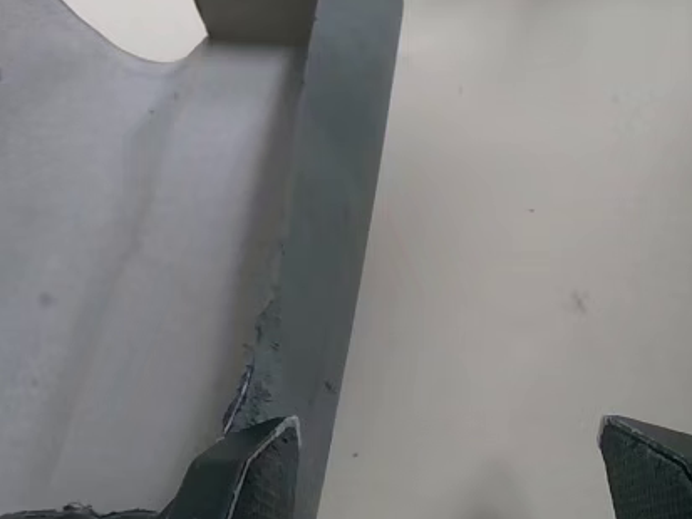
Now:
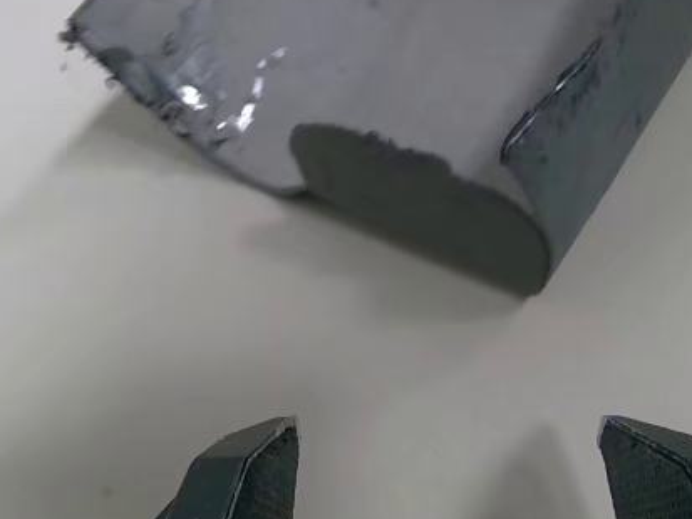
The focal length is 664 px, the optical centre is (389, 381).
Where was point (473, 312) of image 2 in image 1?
out of view
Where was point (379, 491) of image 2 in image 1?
out of view
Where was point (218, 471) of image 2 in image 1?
on the gripper
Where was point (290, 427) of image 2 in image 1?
on the gripper
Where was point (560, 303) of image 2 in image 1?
out of view
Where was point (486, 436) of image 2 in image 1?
out of view
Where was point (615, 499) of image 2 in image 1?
on the gripper
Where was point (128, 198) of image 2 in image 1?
out of view
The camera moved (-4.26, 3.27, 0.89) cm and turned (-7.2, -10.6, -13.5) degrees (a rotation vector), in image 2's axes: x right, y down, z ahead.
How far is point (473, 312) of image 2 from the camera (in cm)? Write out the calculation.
In image 1: out of view, so can't triangulate
Depth ≈ 13.4 cm
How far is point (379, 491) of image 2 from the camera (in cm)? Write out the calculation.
In image 1: out of view, so can't triangulate
Depth ≈ 12.1 cm
